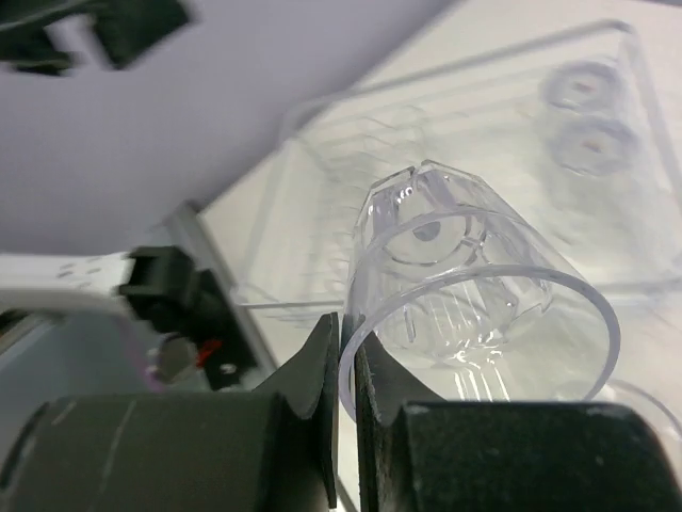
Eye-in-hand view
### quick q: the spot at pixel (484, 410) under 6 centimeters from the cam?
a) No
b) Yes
b) Yes

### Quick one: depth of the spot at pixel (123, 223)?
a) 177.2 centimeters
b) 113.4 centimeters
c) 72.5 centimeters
c) 72.5 centimeters

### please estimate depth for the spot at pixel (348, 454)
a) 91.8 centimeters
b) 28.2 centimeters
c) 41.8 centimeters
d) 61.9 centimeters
c) 41.8 centimeters

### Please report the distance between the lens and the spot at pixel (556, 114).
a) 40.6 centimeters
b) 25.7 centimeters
a) 40.6 centimeters

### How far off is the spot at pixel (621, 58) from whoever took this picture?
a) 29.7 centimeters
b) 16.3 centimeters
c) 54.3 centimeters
c) 54.3 centimeters

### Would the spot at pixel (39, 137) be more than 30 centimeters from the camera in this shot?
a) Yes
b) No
a) Yes

